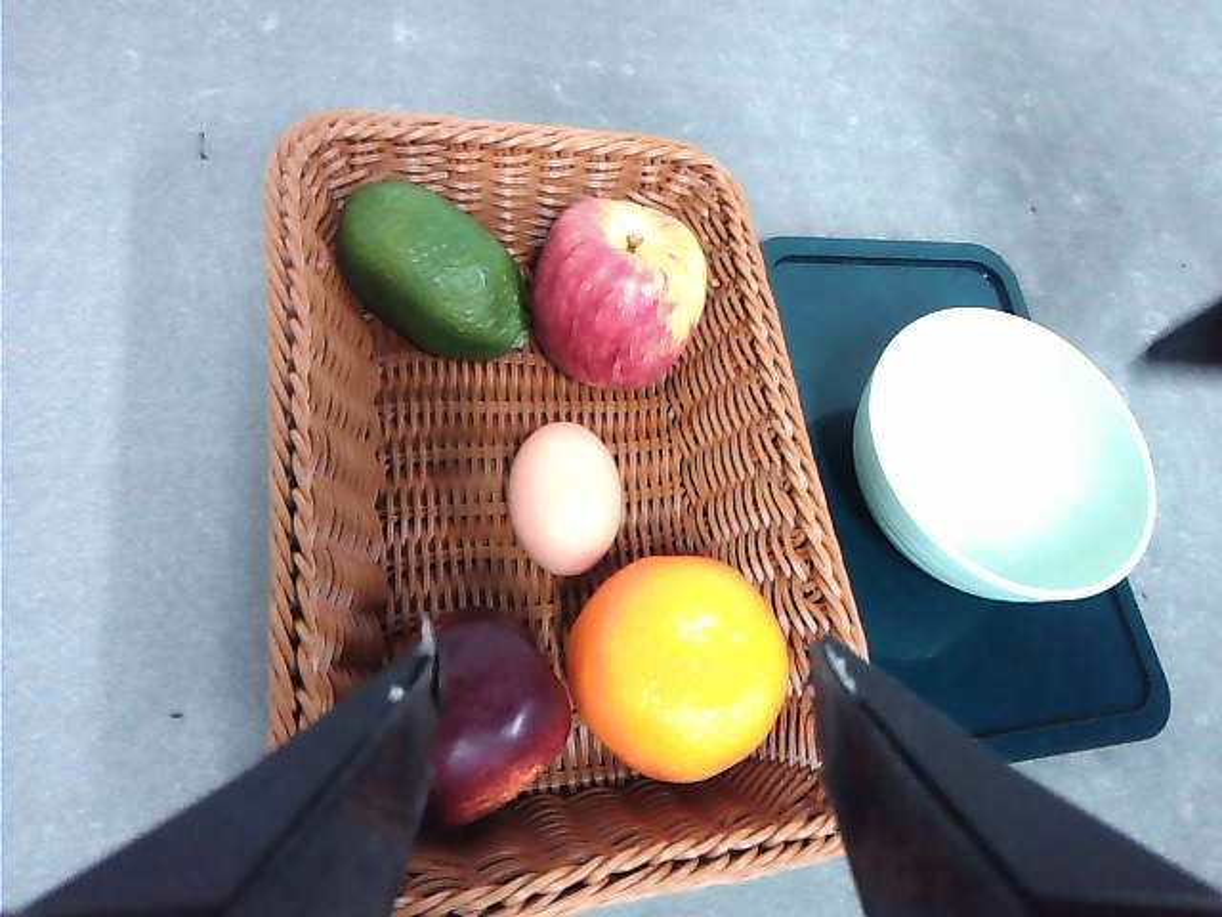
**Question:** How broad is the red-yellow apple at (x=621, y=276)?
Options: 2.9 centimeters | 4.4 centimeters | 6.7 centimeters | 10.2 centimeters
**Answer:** 6.7 centimeters

